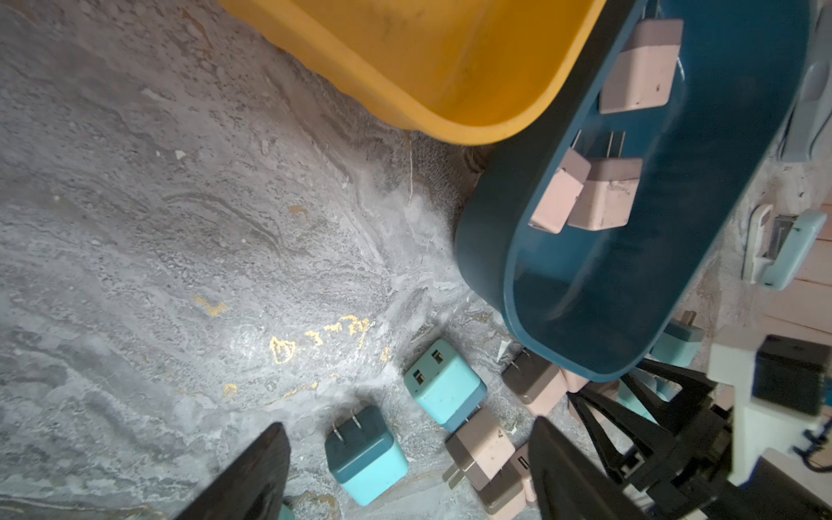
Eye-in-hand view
[request] Suppose the blue tray near (585, 291) gets flicked horizontally so it crosses the whole picture before leaving. Does it go right or left?
[A] right [B] left
[reply] [B]
[request] Suppose the blue tray near (585, 291) and a cup placed at the exact middle of the image trade positions. Which way does the cup travel, right or left?
[A] left [B] right
[reply] [B]
